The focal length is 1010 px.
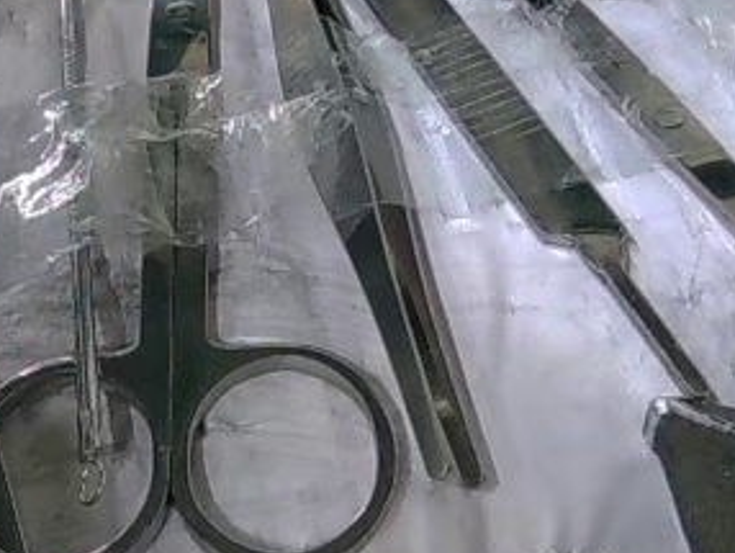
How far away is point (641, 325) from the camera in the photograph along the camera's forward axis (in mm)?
118

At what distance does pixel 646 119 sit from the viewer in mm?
137

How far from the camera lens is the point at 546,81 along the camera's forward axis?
14.5 centimetres

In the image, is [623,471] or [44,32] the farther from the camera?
[44,32]

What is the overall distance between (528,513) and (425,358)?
20 millimetres

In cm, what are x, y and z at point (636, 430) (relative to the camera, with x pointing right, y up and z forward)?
(2.8, -1.6, 11.0)

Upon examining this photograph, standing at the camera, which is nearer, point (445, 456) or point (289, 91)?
point (445, 456)

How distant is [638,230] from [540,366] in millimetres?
24

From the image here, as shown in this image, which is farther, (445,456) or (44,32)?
(44,32)

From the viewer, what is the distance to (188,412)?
0.351 feet

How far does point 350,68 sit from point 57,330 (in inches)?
2.11

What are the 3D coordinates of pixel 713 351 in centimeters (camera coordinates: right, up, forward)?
(3.7, -0.8, 11.6)

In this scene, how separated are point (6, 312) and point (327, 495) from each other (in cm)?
4.4

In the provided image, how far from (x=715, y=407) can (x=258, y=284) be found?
0.050m

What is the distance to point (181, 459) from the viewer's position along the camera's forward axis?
104 millimetres

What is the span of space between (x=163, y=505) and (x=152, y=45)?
73mm

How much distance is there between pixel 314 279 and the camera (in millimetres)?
120

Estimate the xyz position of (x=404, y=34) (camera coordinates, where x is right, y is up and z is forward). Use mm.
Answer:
(4, 32, 140)

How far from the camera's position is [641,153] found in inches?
5.29

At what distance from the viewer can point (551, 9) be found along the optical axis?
0.153m

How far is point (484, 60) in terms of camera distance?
0.450 feet
